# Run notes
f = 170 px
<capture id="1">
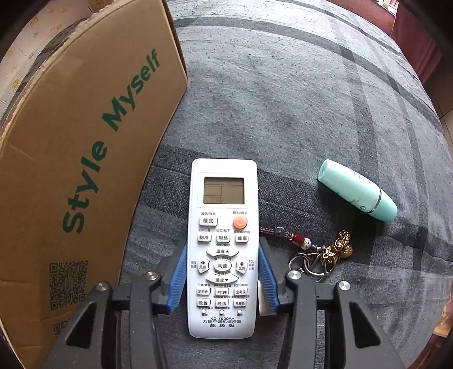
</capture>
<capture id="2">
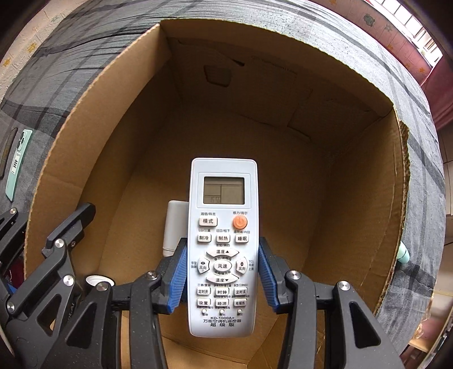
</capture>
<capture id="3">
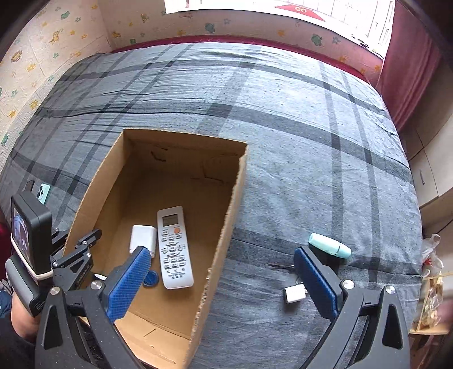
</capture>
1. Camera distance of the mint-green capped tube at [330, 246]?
About 9.8 inches.
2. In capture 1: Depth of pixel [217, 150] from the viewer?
About 5.3 inches.
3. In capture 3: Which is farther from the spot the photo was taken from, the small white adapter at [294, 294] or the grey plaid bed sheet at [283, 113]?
The grey plaid bed sheet.
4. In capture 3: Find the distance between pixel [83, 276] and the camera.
About 5.7 inches.
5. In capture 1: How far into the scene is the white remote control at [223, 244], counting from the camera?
About 4.3 inches.
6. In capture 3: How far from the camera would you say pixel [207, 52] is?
About 21.7 inches.
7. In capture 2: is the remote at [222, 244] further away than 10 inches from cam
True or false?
False.
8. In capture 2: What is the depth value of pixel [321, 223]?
About 6.4 inches.
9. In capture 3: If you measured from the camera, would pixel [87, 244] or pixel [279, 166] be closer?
Pixel [87, 244].
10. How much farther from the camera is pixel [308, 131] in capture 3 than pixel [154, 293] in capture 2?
12.0 inches.
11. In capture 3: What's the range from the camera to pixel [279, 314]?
About 8.8 inches.
